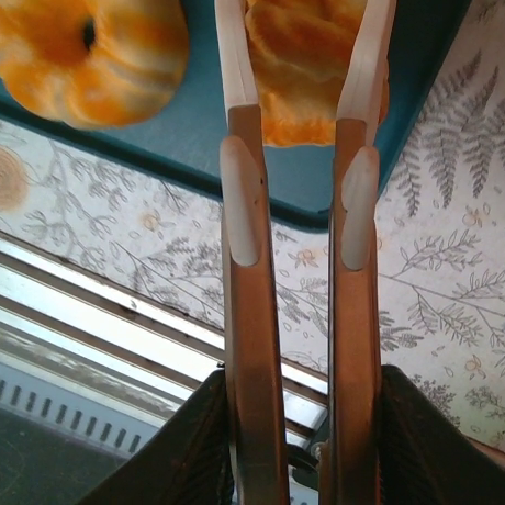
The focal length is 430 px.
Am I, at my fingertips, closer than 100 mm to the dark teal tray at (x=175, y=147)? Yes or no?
no
